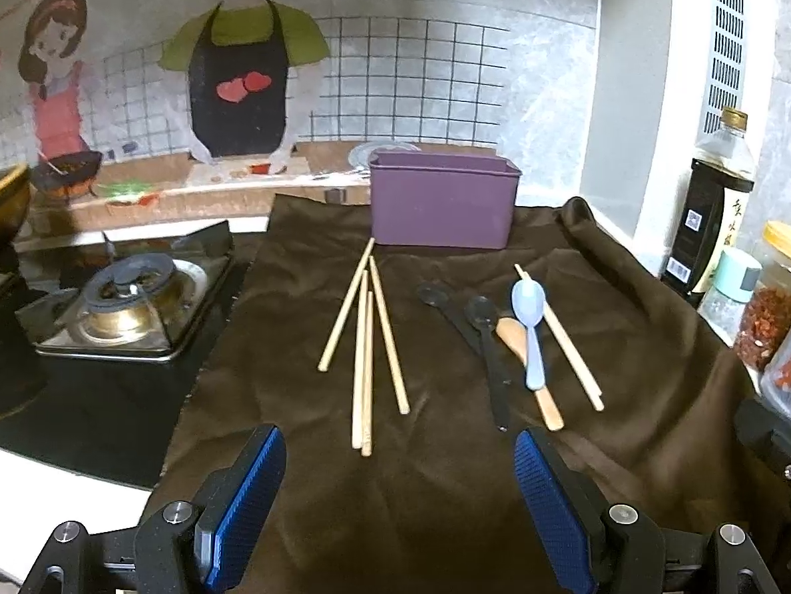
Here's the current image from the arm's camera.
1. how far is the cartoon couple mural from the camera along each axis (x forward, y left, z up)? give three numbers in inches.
(19.1, 8.6, 15.2)
